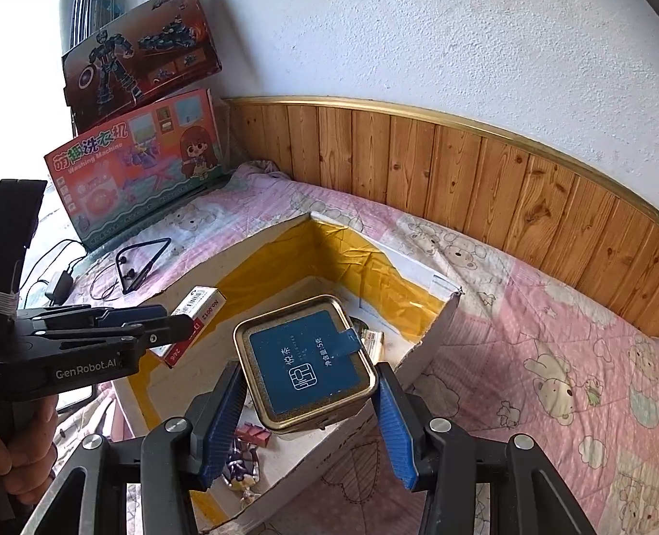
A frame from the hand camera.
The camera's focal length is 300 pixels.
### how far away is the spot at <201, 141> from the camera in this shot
24.7 inches

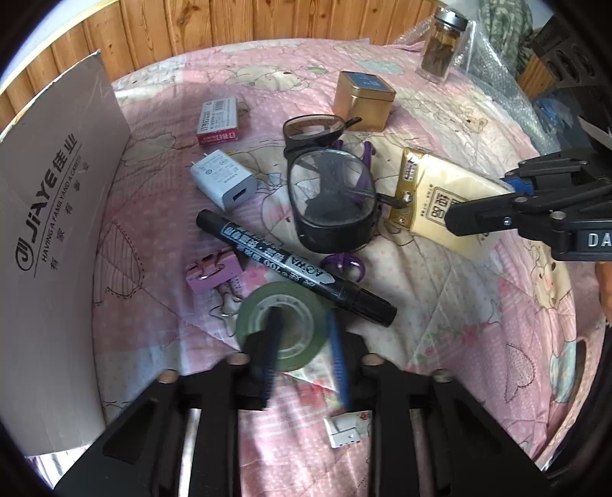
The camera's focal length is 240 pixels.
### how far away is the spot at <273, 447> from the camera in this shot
3.8 inches

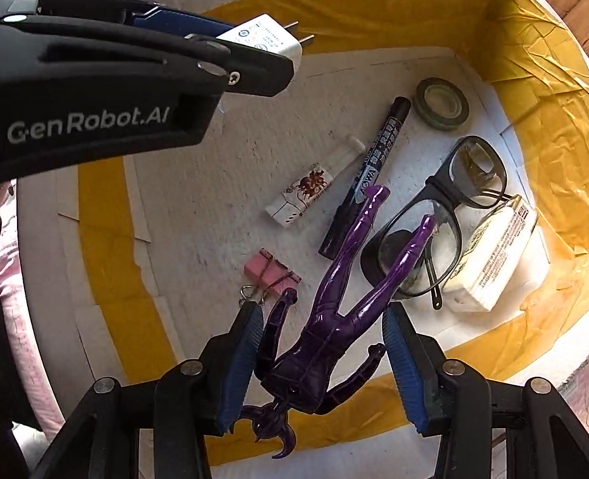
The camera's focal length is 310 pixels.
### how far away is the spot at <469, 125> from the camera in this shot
7.3 inches

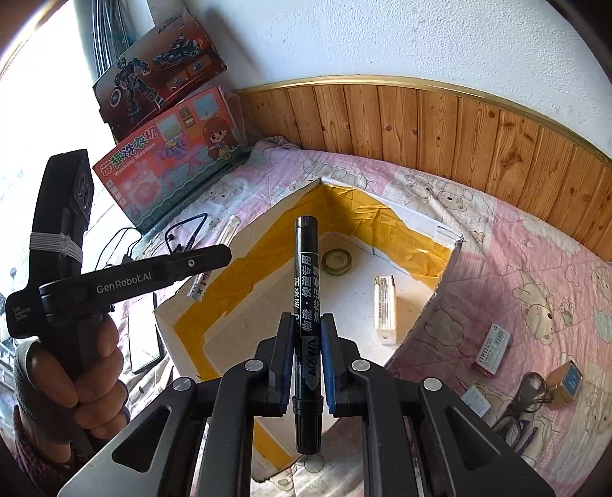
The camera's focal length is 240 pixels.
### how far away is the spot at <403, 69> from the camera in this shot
13.1 inches

